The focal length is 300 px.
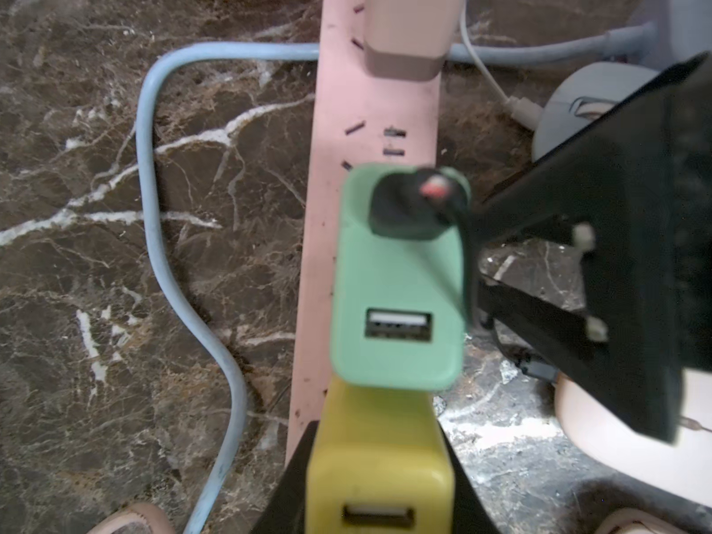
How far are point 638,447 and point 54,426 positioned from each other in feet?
0.946

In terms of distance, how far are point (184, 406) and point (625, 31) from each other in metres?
0.277

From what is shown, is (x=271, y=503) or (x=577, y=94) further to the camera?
(x=577, y=94)

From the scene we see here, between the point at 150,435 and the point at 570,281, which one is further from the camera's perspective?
the point at 150,435

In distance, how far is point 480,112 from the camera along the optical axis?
15.3 centimetres

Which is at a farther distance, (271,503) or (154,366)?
(154,366)

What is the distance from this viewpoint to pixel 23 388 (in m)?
0.175

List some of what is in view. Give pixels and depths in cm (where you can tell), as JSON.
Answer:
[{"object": "yellow charger", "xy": [378, 426]}, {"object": "pink power strip", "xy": [378, 116], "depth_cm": 11.8}]

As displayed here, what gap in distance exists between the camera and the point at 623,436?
12.1 centimetres

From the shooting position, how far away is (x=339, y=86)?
4.69 inches

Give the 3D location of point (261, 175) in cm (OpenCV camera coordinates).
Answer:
(-5.1, -4.6, 16.6)

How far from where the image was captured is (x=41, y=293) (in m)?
0.177

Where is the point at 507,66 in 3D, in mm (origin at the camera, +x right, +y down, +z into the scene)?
(80, -99, 153)

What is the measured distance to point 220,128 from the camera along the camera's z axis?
170 mm

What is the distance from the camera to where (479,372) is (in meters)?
0.146

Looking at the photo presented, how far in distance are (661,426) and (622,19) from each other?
0.191 meters

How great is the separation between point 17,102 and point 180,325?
0.161 m

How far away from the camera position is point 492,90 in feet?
0.503
